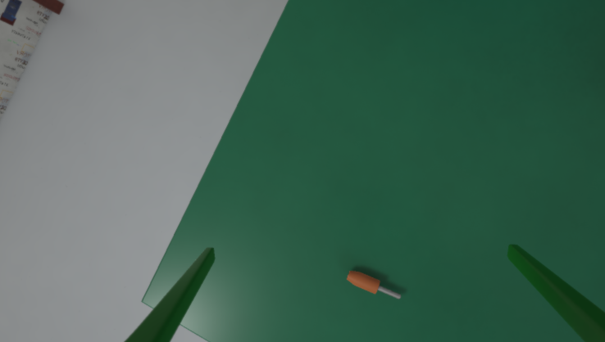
The depth of pixel <457, 200> is 0.27 metres.
Between pixel <106, 123> and pixel <326, 209>, the one that lies farther from the camera is pixel <106, 123>.
The depth of the plug near <370, 284> is 0.27 metres.
Seen from the camera, pixel <543, 247> lies at a depth of 0.26 metres.
The distance between the lens and pixel <282, 201> is 0.30 metres.
A string stretched from the plug near <370, 284> to pixel <457, 200> would measure 0.09 metres.
The distance from the camera to pixel <484, 52> is 0.27 metres.
